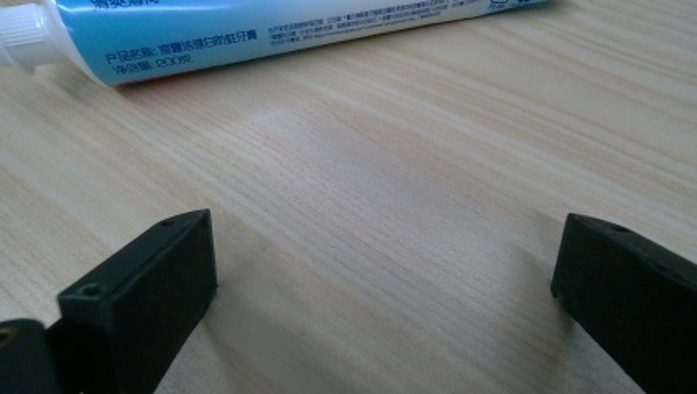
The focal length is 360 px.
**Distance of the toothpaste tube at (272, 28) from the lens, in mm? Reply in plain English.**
The toothpaste tube at (272, 28) has a depth from the camera of 119 mm.

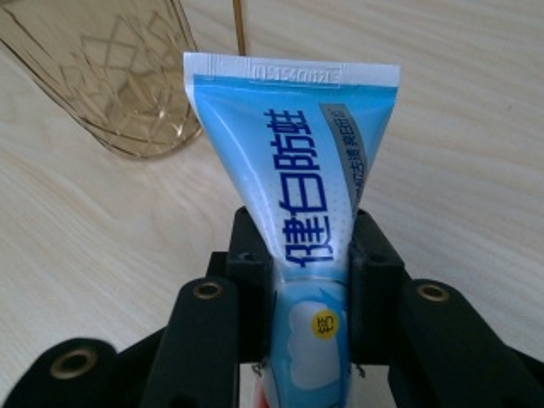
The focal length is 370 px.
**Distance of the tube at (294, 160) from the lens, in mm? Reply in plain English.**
The tube at (294, 160) has a depth from the camera of 89 mm.

